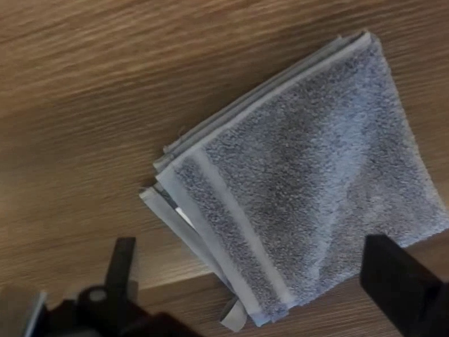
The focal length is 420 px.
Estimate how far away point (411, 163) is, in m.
0.315
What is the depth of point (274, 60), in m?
0.298
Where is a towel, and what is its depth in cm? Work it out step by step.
Pixel: (301, 171)
Opposite edges: (186, 244), (408, 124)
Size in pixels = sqrt((408 - 186)**2 + (244 - 124)**2) = 252 px
Real size ~ 19.2 cm
Distance = focal length * real size / size in pixels = 420 * 19.2 / 252 = 32.0 cm
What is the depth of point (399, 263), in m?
0.136
